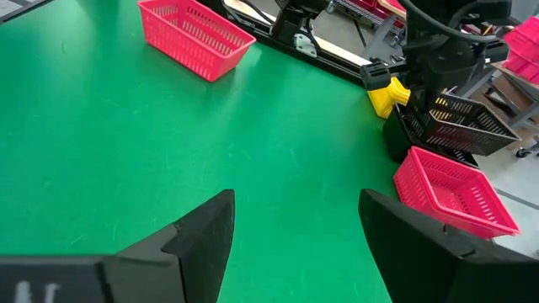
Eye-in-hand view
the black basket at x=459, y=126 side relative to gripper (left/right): right
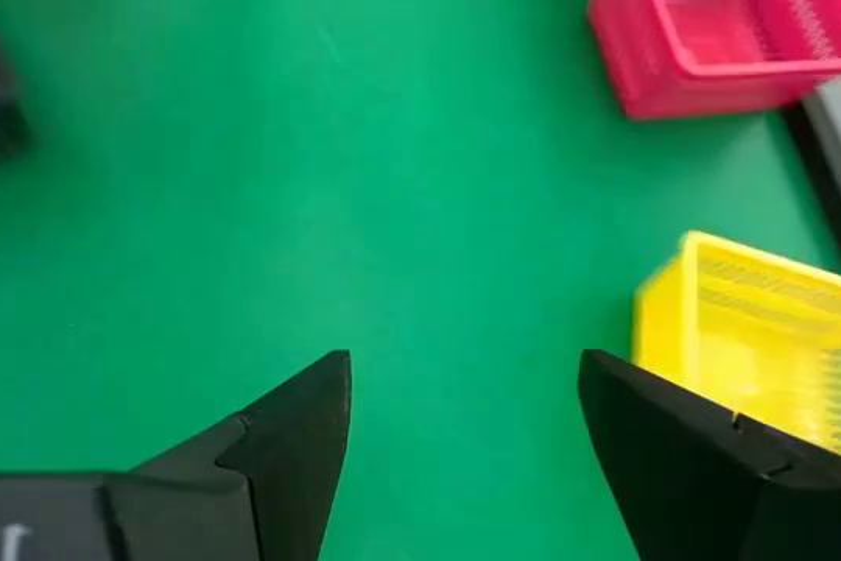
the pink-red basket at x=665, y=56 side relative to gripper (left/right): right
